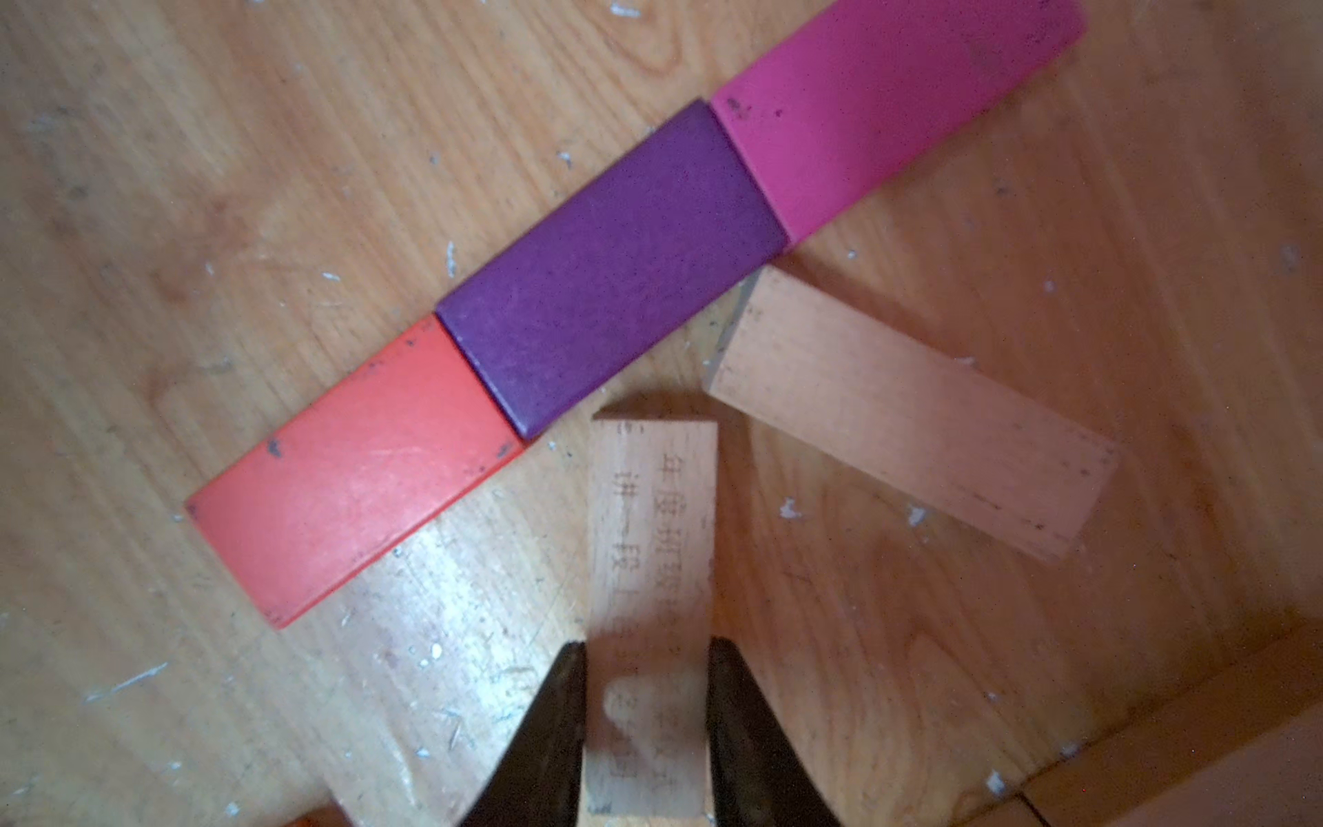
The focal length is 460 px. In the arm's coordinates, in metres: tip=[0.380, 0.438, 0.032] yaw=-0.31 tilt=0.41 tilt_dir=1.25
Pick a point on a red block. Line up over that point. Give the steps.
Red block: at (406, 435)
Where the gripper would land: (650, 667)
Gap right in the picture ≈ -0.046 m
Gap up in the picture ≈ 0.045 m
Picture right, in the arm's axes = (cos(yaw), sin(yaw)) = (cos(-0.31), sin(-0.31)) = (0.952, -0.305)
Picture up, in the arm's axes = (-sin(yaw), cos(yaw)) = (0.305, 0.952)
Move = gap right × picture right + gap up × picture up = -0.046 × (0.952, -0.305) + 0.045 × (0.305, 0.952) = (-0.030, 0.057) m
New position = tip + move = (0.380, 0.438) + (-0.030, 0.057) = (0.350, 0.495) m
Distance to move = √((-0.030)² + 0.057²) = 0.064 m
Already lined up (within 0.02 m)? 0.064 ≥ 0.02, so no
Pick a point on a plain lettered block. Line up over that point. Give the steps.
Plain lettered block: at (815, 369)
Where the gripper would land: (650, 667)
Gap right in the picture ≈ 0.030 m
Gap up in the picture ≈ 0.058 m
Picture right, in the arm's axes = (cos(yaw), sin(yaw)) = (cos(-0.31), sin(-0.31)) = (0.952, -0.305)
Picture up, in the arm's axes = (-sin(yaw), cos(yaw)) = (0.305, 0.952)
Move = gap right × picture right + gap up × picture up = 0.030 × (0.952, -0.305) + 0.058 × (0.305, 0.952) = (0.046, 0.046) m
New position = tip + move = (0.380, 0.438) + (0.046, 0.046) = (0.426, 0.484) m
Distance to move = √(0.046² + 0.046²) = 0.065 m
Already lined up (within 0.02 m)? 0.065 ≥ 0.02, so no
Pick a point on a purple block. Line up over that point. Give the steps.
Purple block: at (650, 242)
Where the gripper would land: (650, 667)
Gap right in the picture ≈ -0.001 m
Gap up in the picture ≈ 0.078 m
Picture right, in the arm's axes = (cos(yaw), sin(yaw)) = (cos(-0.31), sin(-0.31)) = (0.952, -0.305)
Picture up, in the arm's axes = (-sin(yaw), cos(yaw)) = (0.305, 0.952)
Move = gap right × picture right + gap up × picture up = -0.001 × (0.952, -0.305) + 0.078 × (0.305, 0.952) = (0.023, 0.075) m
New position = tip + move = (0.380, 0.438) + (0.023, 0.075) = (0.403, 0.513) m
Distance to move = √(0.023² + 0.075²) = 0.078 m
Already lined up (within 0.02 m)? 0.078 ≥ 0.02, so no
